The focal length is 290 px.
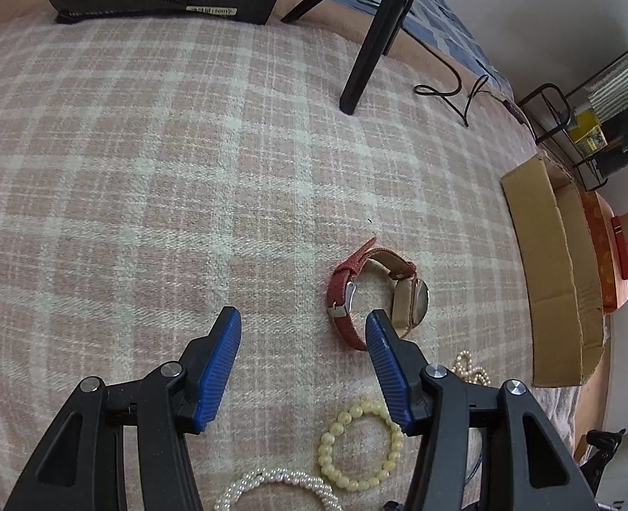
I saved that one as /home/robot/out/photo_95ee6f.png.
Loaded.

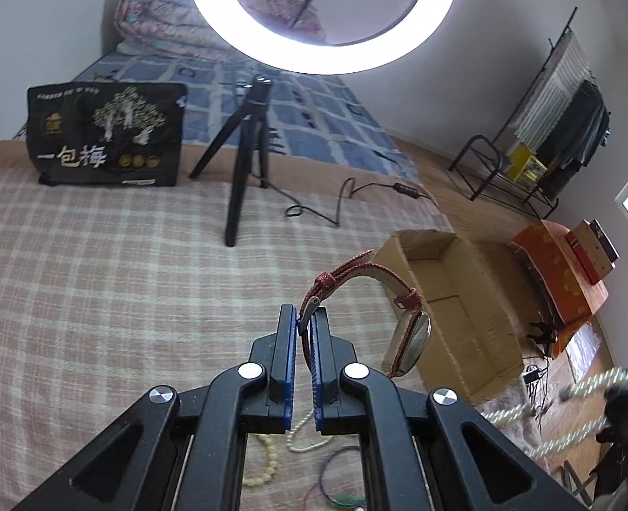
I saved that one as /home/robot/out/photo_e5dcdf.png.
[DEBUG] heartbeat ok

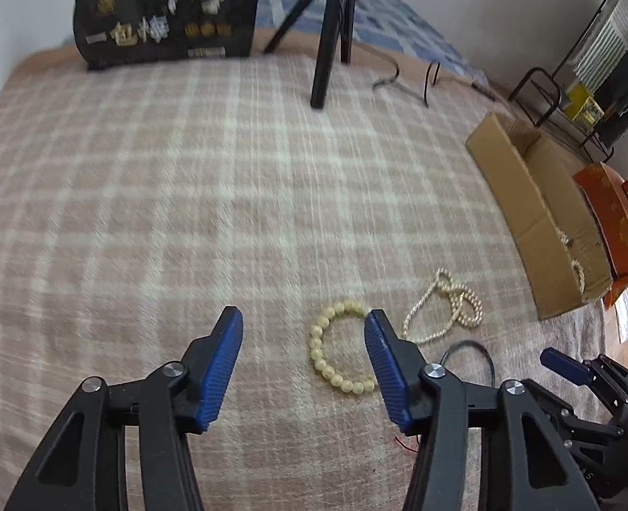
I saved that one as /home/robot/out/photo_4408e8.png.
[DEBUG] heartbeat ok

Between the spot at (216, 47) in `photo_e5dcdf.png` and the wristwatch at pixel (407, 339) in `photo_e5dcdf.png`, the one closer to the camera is the wristwatch at pixel (407, 339) in `photo_e5dcdf.png`.
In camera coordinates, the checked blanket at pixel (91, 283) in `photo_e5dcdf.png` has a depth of 0.24 m.
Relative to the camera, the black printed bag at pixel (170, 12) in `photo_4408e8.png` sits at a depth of 0.21 m.
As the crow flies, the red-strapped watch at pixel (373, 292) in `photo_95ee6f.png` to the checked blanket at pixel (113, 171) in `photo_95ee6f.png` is 0.17 m.
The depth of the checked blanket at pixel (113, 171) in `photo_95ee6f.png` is 0.13 m.
